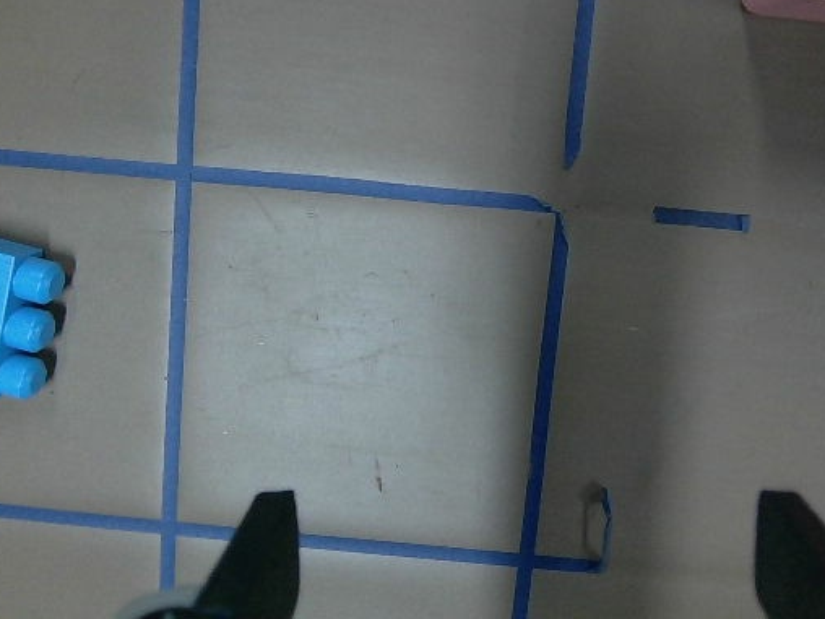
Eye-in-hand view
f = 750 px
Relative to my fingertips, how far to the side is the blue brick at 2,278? left: 298 mm
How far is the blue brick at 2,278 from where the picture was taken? roughly 451 mm
